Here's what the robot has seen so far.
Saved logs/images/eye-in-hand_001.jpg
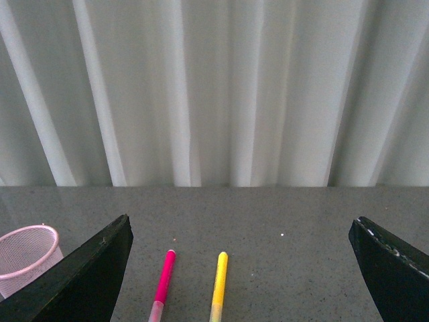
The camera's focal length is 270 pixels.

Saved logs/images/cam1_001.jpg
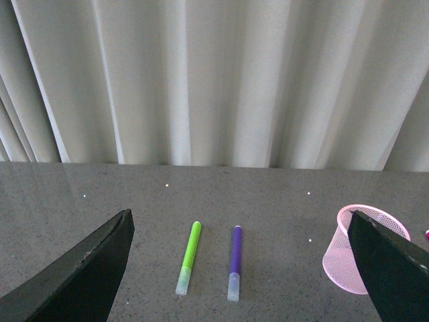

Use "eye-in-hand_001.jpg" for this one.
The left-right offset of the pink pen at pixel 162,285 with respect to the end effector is 0.086 m left.
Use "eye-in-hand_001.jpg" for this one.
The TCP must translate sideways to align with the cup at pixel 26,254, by 0.273 m left.
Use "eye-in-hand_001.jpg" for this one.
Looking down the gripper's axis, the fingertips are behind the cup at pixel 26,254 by 0.181 m.
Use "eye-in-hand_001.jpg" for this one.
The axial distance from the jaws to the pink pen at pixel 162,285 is 0.176 m.
